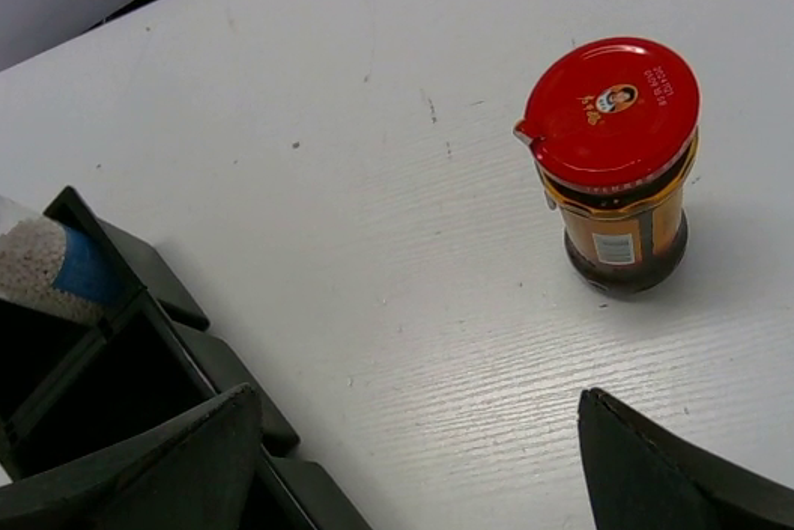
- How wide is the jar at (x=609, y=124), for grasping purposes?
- 2.5 inches
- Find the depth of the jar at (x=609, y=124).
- 8.8 inches
